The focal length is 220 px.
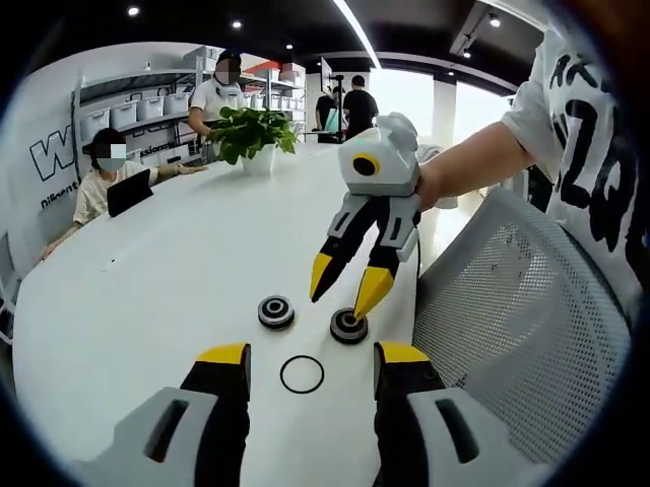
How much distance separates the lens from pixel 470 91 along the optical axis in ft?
10.437

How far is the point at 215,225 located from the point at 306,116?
5.010 meters

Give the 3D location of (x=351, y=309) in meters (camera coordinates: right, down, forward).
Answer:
(0.035, 0.073, 0.241)

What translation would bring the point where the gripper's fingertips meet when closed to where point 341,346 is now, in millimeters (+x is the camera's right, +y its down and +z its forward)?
(18, 51, 103)

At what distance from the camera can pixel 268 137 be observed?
28.23 inches

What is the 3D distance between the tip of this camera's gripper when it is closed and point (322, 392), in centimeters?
10.0

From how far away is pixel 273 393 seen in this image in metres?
0.170

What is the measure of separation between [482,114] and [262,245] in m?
5.843

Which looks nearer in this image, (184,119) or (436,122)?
(184,119)

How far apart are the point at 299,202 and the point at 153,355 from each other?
18.96 inches

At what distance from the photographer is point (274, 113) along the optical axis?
28.68 inches

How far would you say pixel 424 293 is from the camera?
0.298 meters

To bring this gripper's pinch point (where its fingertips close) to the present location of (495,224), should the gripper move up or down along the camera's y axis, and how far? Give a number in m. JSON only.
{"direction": "up", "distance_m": 0.086}

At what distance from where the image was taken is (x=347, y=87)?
4.409 metres

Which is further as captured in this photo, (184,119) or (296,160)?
(184,119)

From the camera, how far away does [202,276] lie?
12.09 inches

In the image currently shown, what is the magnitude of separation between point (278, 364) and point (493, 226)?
0.983ft

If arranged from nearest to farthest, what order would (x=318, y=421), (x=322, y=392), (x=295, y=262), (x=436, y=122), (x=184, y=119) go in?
(x=318, y=421) → (x=322, y=392) → (x=295, y=262) → (x=184, y=119) → (x=436, y=122)

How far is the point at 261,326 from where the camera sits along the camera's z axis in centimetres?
23.9

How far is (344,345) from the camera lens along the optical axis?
0.220 metres

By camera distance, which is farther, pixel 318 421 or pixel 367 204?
pixel 367 204

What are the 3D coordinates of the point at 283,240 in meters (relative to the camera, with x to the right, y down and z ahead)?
(-0.071, -0.011, 0.399)

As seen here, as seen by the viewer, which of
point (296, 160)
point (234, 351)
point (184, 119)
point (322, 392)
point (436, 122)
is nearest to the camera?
point (234, 351)

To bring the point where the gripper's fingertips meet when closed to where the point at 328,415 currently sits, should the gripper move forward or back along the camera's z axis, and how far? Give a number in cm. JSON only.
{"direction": "forward", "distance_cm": 3.7}

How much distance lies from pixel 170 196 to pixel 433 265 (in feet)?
2.876

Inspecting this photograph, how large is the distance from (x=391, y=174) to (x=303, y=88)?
4902 mm

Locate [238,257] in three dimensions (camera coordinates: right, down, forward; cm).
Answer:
(-14.6, 1.8, 35.4)
